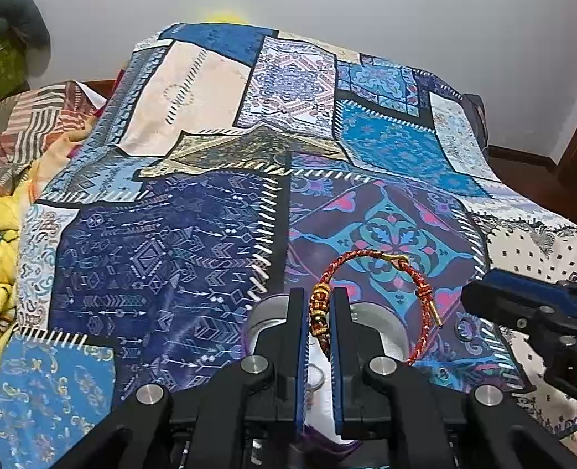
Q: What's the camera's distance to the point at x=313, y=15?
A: Roughly 1.20 m
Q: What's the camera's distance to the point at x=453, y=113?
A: Roughly 0.70 m
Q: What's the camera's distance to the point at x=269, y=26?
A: Roughly 1.23 m
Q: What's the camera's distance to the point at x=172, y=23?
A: Roughly 1.17 m
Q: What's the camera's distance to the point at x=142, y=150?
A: Roughly 0.43 m
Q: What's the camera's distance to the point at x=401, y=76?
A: Roughly 0.70 m
